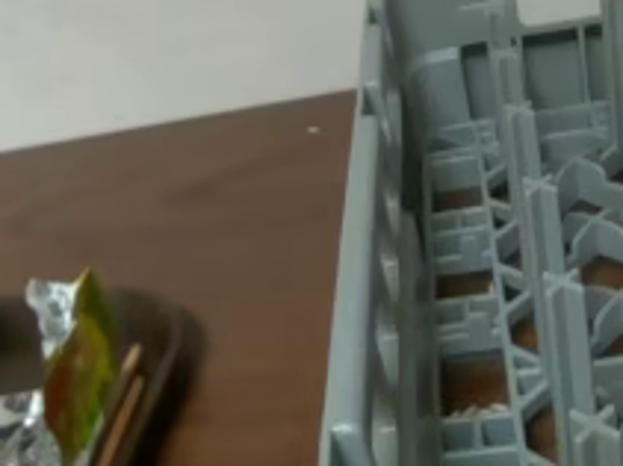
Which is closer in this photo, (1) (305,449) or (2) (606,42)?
(1) (305,449)

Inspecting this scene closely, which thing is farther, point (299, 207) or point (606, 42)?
point (299, 207)

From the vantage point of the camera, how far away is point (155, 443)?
0.367 m

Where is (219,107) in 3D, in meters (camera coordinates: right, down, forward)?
(-0.058, -0.081, 0.625)

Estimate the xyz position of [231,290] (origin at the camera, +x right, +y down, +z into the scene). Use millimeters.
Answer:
(-36, 26, 445)

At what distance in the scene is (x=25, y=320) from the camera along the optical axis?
18.02 inches

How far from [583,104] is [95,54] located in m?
0.308

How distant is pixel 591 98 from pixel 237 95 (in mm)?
234

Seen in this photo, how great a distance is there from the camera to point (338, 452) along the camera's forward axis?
202mm

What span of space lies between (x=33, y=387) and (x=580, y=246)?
0.790 feet

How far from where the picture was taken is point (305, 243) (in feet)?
1.526

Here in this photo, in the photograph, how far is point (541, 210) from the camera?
0.302 m

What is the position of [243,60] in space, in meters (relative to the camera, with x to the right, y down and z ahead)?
(-0.042, -0.109, 0.608)

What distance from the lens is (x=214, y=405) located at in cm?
37.9

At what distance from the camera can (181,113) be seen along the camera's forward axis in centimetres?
63.0

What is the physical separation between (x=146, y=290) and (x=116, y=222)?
3.24 inches

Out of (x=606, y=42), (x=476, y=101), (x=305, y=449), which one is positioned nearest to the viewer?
(x=305, y=449)

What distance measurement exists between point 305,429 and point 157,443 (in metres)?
0.057

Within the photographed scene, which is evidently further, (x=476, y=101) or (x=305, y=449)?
(x=476, y=101)

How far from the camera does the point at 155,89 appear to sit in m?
0.623

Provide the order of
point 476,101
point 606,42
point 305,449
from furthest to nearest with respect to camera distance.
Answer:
1. point 476,101
2. point 606,42
3. point 305,449

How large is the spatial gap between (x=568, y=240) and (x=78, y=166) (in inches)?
12.58

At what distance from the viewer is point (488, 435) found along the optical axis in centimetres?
31.8
